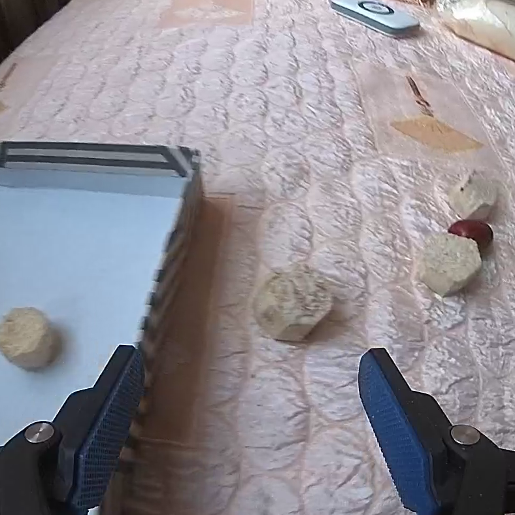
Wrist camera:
How wide should I open the fingers to get around the pale rough chunk at (293, 301) in centimetres? Return JSON.
Answer:
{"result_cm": 3.6}
The pale rough chunk at (293, 301) is how far from the camera in centimetres? Return JSON.
Answer:
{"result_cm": 16.8}
